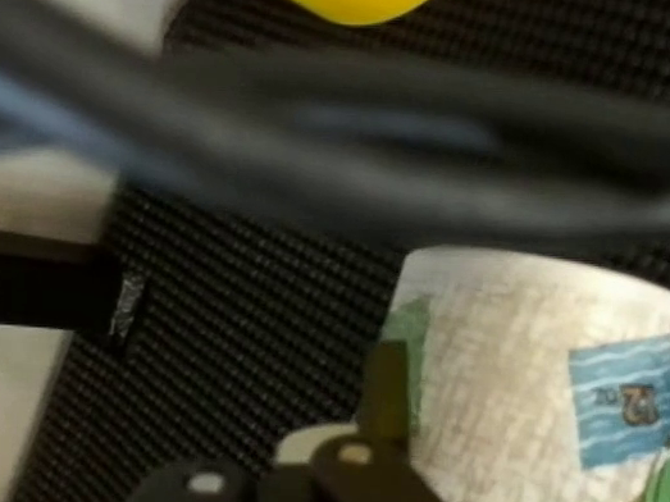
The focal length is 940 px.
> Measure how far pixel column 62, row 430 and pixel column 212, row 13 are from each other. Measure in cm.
approximately 16.1 cm
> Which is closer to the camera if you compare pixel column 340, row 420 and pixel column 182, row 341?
pixel column 340, row 420
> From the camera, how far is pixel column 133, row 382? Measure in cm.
approximately 32.8 cm
